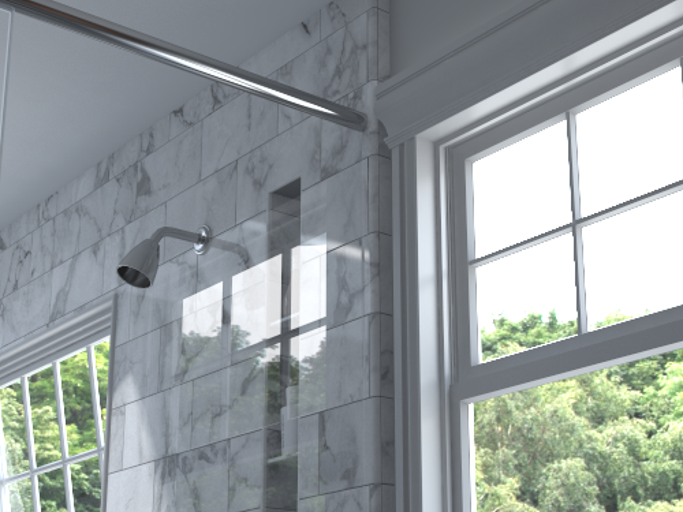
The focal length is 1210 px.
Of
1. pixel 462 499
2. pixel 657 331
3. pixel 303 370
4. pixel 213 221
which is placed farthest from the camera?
pixel 213 221

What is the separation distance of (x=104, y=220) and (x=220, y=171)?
26.1 inches

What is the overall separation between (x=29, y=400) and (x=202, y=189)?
1.41 metres

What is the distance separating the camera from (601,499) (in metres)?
14.0

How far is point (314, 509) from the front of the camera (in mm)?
5376

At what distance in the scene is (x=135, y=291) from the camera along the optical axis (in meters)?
6.23

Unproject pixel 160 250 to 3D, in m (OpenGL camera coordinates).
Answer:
(-0.92, 0.02, -6.36)

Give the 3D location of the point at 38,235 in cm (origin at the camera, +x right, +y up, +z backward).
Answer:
(-161, 10, -668)

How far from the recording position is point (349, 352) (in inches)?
234

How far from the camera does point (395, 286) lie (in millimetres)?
2272

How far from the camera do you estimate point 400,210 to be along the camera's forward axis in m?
2.31

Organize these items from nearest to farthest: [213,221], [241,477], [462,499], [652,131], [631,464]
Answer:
[462,499] < [652,131] < [241,477] < [213,221] < [631,464]

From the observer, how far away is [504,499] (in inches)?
564

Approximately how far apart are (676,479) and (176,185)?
9.07 metres

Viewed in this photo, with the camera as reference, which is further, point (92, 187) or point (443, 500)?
point (92, 187)

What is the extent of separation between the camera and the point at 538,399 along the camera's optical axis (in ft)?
48.4

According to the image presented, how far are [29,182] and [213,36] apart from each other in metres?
4.17

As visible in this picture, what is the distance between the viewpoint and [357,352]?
5.96 metres

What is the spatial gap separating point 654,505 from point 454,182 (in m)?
12.2

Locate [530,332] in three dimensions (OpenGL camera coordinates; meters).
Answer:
(2.41, -0.97, -15.26)

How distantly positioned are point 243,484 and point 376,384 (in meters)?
3.35

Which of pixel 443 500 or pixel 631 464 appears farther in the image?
pixel 631 464
